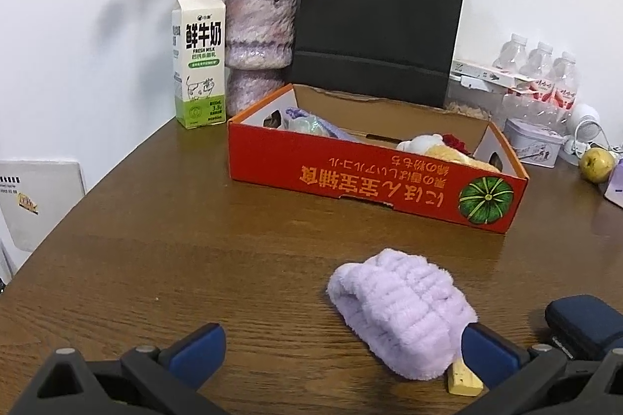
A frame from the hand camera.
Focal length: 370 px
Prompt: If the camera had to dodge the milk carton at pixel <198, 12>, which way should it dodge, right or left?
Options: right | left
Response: right

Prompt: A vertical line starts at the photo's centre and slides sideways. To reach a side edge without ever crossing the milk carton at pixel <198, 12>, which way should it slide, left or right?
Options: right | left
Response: right

